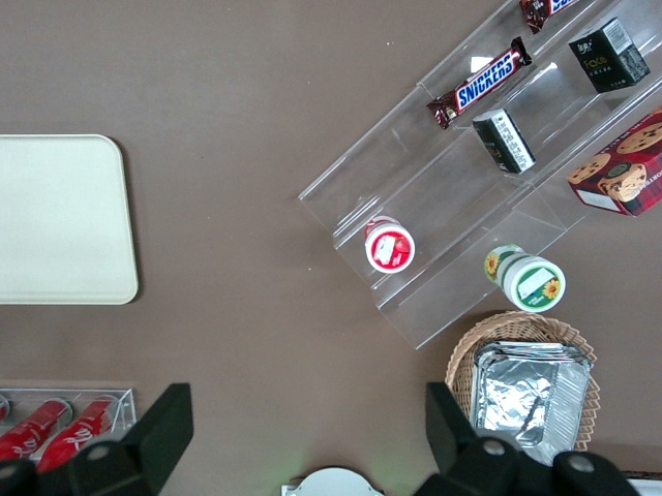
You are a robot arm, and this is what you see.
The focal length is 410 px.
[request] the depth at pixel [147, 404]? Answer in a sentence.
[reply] From where the picture was taken, pixel [147, 404] is about 71.7 cm away.
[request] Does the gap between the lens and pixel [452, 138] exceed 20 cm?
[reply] Yes
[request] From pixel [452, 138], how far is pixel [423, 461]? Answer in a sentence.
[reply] As the crow flies, pixel [452, 138] to pixel [423, 461] is 54.3 cm.
